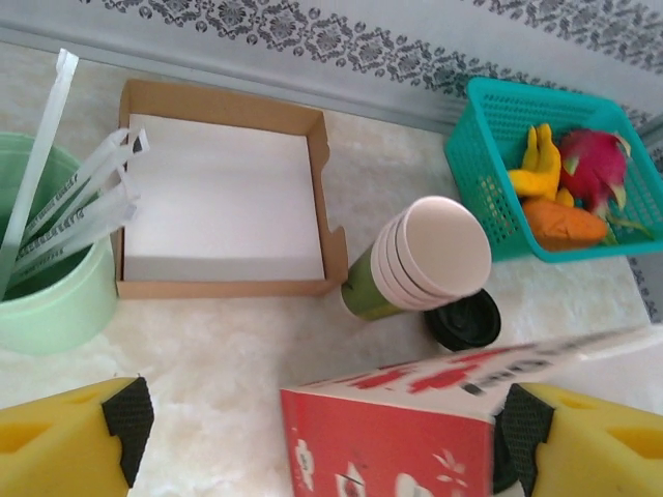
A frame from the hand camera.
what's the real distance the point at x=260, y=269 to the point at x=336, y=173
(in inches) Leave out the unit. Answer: 6.9
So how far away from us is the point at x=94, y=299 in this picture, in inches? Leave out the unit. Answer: 11.1
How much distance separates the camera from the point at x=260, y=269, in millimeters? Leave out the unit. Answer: 422
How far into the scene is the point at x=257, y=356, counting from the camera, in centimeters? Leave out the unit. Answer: 39.7
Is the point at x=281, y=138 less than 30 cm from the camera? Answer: no
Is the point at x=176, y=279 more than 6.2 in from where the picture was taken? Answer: yes
